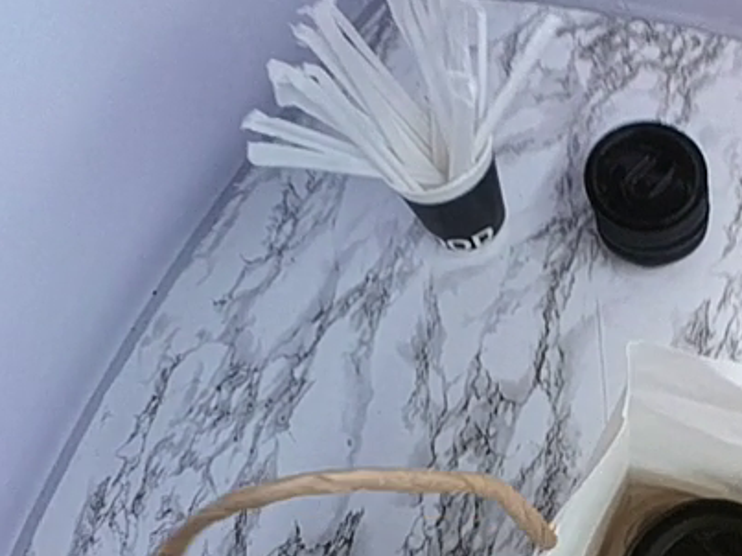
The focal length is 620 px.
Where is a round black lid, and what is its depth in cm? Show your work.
Location: (645, 170)
Edges: (647, 122), (647, 264)
Size in pixels = 264 - 122 = 142 px
Real size: about 10.6 cm
Distance = focal length * real size / size in pixels = 620 * 10.6 / 142 = 46.3 cm
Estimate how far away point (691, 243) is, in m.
0.441
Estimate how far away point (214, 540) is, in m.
0.471
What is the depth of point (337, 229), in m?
0.577
